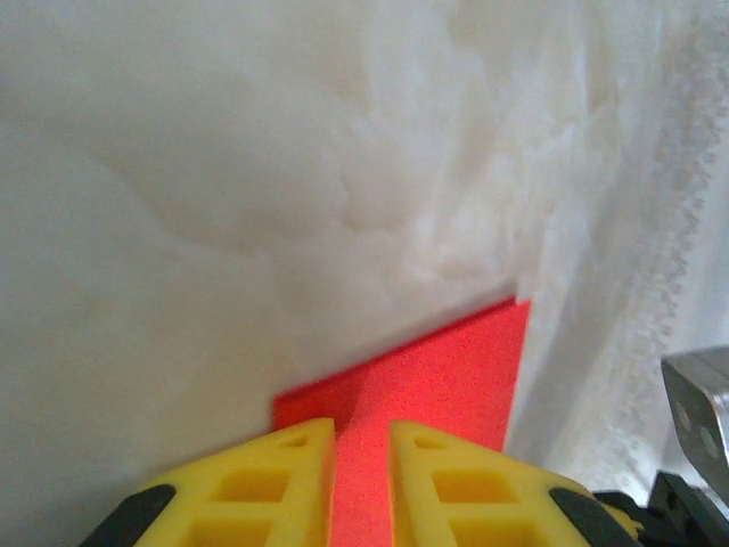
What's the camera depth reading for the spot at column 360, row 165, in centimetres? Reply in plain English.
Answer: 8.8 cm from the camera.
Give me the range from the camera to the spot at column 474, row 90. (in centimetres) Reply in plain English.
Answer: It's about 10.9 cm away.
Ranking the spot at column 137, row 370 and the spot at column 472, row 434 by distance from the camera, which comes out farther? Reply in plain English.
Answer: It would be the spot at column 472, row 434.
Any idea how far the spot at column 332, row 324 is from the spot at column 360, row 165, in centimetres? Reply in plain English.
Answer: About 3.2 cm apart.
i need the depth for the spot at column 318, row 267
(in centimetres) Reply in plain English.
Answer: The depth is 8.5 cm.
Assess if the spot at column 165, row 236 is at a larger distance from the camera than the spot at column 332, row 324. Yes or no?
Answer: No
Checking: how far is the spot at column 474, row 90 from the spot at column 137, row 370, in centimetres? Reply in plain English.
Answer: Around 9.6 cm, point to point.
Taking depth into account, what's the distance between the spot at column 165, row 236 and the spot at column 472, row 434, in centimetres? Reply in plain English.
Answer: roughly 12.1 cm
